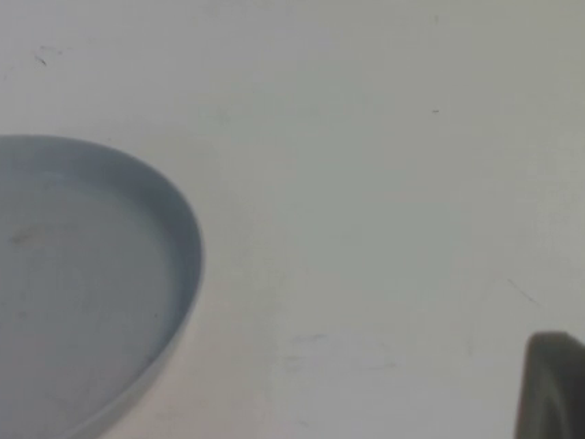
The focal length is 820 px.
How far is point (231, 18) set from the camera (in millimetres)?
481

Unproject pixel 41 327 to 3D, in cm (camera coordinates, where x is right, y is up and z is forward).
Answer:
(-9.2, -3.9, 29.7)

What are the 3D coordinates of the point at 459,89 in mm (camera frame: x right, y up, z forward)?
(84, 65, 420)

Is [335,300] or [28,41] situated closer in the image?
[335,300]

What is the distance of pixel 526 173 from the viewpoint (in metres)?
0.37

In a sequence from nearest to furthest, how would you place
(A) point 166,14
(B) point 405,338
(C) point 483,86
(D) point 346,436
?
(D) point 346,436 → (B) point 405,338 → (C) point 483,86 → (A) point 166,14

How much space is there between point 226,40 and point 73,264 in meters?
0.19

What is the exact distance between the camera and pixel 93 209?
34.8 centimetres

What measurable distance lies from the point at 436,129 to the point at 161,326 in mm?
171

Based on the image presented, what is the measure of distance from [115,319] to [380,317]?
9.7cm

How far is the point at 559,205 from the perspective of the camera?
34.9 centimetres

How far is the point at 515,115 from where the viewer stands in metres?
0.40

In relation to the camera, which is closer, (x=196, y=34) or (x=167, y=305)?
(x=167, y=305)

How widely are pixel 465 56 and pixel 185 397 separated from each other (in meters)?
0.26

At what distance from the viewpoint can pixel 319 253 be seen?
1.075ft

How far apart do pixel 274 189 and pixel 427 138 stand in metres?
0.08

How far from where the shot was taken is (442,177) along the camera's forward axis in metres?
0.36

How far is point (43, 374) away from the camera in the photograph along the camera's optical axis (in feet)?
0.92

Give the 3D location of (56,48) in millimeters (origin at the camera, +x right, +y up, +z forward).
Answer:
(-131, 95, 455)

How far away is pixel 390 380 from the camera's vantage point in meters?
0.28

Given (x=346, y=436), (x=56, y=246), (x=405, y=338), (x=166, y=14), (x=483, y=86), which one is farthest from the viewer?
(x=166, y=14)

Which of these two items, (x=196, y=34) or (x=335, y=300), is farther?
(x=196, y=34)

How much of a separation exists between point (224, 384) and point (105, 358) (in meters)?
0.04
